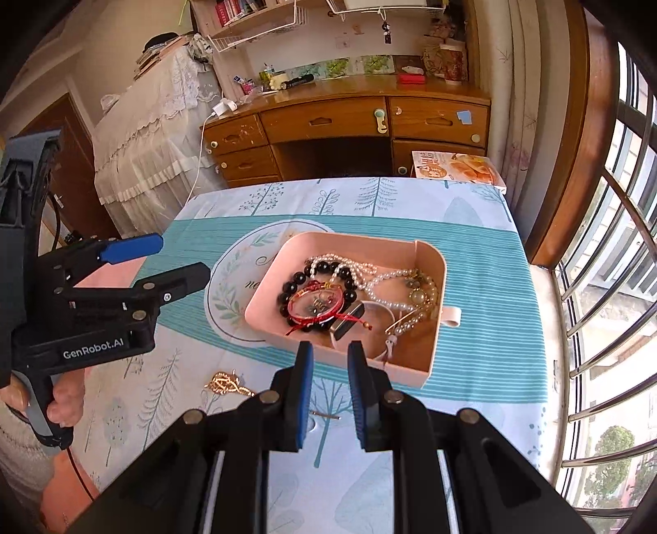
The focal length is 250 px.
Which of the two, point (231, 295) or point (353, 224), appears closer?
point (231, 295)

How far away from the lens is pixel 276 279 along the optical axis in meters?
0.278

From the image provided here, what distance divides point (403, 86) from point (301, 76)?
731mm

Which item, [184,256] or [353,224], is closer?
[353,224]

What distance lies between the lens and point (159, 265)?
15.87 inches

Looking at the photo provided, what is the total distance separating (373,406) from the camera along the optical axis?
0.075 metres

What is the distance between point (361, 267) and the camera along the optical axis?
288 millimetres

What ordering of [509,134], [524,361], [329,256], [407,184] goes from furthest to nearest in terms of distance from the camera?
[509,134]
[407,184]
[329,256]
[524,361]

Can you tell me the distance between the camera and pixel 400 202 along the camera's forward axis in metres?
0.358

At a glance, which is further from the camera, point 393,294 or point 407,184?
point 407,184

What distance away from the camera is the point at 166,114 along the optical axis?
86.4 cm

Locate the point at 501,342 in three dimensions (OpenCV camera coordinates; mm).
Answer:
(175, 60, 206)

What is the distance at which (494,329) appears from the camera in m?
0.216

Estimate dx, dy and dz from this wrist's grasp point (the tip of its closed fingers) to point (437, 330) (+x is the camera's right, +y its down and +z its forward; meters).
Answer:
(0.083, 0.001, 0.053)

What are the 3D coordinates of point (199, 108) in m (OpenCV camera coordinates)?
(-0.665, -0.894, 0.928)

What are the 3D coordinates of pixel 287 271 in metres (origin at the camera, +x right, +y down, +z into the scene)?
(-0.049, -0.013, 0.292)

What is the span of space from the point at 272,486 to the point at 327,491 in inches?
2.04

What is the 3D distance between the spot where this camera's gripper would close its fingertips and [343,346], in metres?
0.115

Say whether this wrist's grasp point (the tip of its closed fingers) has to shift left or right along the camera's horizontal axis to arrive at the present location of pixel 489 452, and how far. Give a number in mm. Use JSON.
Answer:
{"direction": "right", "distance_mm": 46}

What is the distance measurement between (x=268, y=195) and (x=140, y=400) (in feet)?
1.357

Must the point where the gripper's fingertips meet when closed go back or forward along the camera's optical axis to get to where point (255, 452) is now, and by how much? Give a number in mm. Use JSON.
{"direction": "back", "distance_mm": 76}

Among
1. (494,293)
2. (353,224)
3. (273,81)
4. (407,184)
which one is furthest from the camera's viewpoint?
(273,81)

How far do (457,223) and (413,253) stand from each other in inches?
4.60

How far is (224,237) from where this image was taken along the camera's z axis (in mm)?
398

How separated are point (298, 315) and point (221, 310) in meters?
0.123

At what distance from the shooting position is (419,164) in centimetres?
58.8

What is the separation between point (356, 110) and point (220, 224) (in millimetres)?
625
